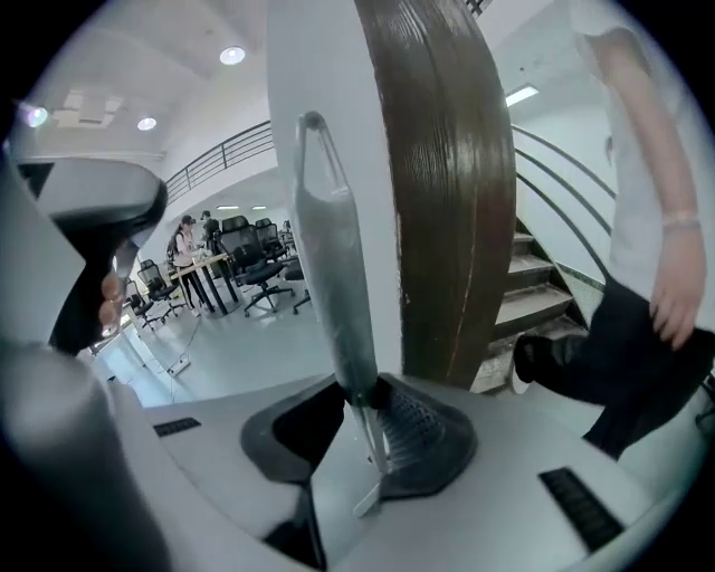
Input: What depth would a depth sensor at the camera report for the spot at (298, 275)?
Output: 1.54 m
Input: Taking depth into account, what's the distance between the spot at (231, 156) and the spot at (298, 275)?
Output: 4.64 m
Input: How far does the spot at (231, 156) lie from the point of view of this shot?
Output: 3.04 m
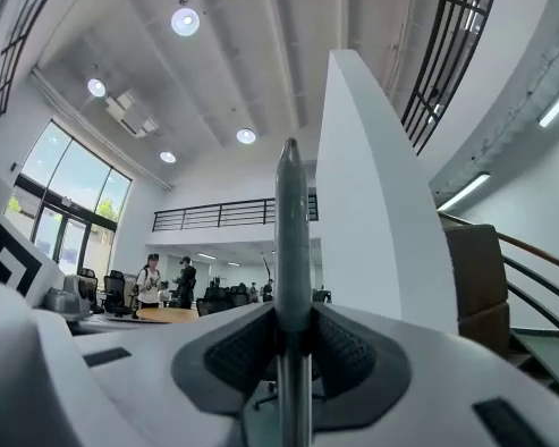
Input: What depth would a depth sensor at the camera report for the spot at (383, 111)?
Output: 0.31 m
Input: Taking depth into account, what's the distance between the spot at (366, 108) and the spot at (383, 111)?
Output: 0.04 m
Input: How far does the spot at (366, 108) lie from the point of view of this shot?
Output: 0.33 m
